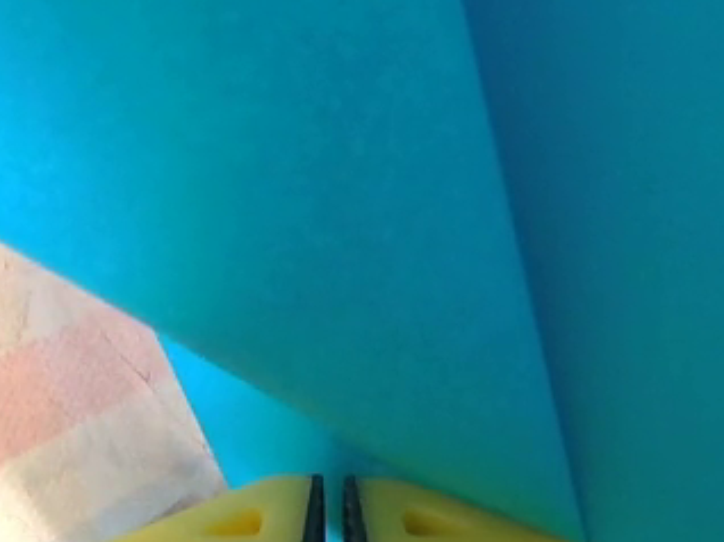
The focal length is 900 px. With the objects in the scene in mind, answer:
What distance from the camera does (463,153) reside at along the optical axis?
0.210 ft

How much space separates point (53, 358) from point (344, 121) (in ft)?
0.386

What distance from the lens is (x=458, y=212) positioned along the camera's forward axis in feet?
0.218

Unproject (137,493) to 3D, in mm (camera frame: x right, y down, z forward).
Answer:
(-39, 38, 157)

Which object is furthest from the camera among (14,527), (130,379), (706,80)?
(14,527)

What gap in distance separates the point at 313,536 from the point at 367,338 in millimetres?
20

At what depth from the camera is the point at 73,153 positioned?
6.5 centimetres

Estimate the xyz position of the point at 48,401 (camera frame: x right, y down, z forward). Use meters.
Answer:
(-0.062, 0.026, 0.177)

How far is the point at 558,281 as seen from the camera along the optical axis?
0.064 meters

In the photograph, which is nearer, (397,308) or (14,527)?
(397,308)

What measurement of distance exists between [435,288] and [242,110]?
20mm

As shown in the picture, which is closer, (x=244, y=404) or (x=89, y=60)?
(x=89, y=60)

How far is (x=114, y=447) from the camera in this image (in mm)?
157

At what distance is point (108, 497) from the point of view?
171mm

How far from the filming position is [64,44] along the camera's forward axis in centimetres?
6.1

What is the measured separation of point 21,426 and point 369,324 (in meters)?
0.153

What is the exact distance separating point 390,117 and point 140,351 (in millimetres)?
80

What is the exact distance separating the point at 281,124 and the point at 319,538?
0.042m

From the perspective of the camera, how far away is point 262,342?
7.6cm

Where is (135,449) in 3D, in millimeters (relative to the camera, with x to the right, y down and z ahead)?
(-38, 29, 150)

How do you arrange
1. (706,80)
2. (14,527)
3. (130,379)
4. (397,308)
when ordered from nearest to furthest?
(706,80)
(397,308)
(130,379)
(14,527)

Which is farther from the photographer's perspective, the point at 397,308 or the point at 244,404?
the point at 244,404

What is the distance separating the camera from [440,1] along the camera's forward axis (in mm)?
59
